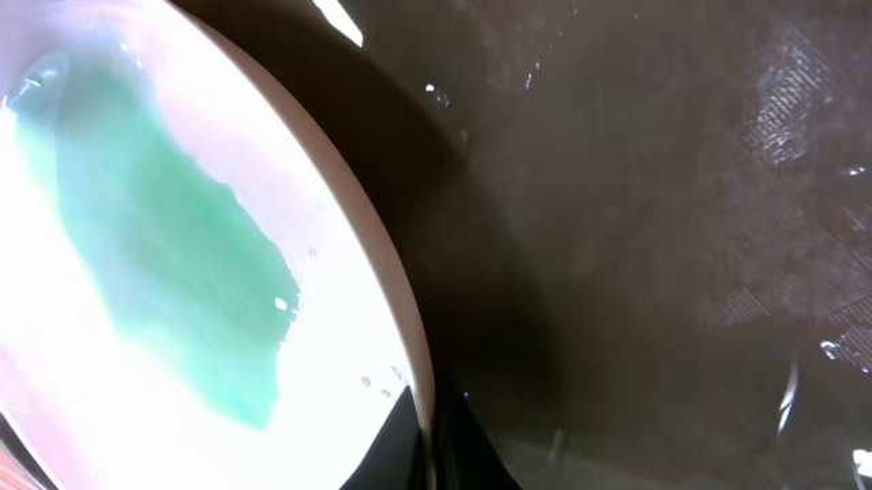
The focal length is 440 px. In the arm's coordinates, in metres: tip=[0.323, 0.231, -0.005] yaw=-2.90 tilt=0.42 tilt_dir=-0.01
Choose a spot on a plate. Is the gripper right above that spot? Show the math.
Plate: pixel (314, 355)
Going straight down, the gripper lands at: (438, 393)
Gap right in the image ≈ -0.035 m
Gap up in the image ≈ -0.001 m
Image right, in the arm's axes = (cos(yaw), sin(yaw)) = (cos(-2.90), sin(-2.90)) = (-0.971, -0.239)
Image up, in the arm's axes = (-sin(yaw), cos(yaw)) = (0.239, -0.971)
Move = gap right * image right + gap up * image up = -0.035 * (-0.971, -0.239) + (-0.001) * (0.239, -0.971) = (0.034, 0.009) m
New position = tip + move = (0.323, 0.231) + (0.034, 0.009) = (0.357, 0.240) m
Distance to move = sqrt(0.034^2 + 0.009^2) = 0.035 m
Lined up (within 0.02 m)? 0.035 >= 0.02, so no
